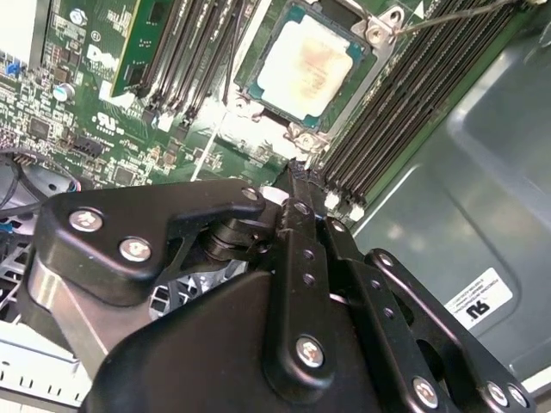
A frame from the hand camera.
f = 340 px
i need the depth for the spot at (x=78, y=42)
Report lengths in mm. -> 189 mm.
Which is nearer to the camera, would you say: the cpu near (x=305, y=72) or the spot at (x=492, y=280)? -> The spot at (x=492, y=280).
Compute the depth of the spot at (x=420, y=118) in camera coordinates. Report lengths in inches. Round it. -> 8 in.
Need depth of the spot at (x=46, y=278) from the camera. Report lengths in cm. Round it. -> 7 cm.
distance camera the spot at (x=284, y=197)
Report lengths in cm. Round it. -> 14 cm.
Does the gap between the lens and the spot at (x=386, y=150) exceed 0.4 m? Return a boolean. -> False
